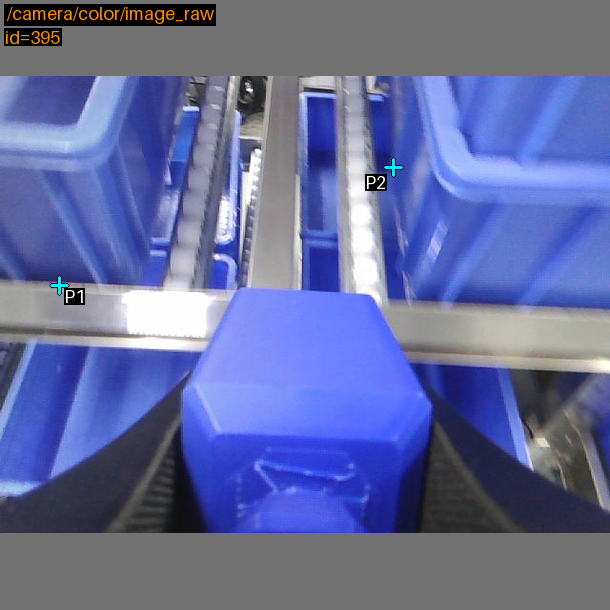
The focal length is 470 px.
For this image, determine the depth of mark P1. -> 40.8 cm
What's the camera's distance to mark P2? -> 47.3 cm
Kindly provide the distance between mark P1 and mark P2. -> 32.7 cm
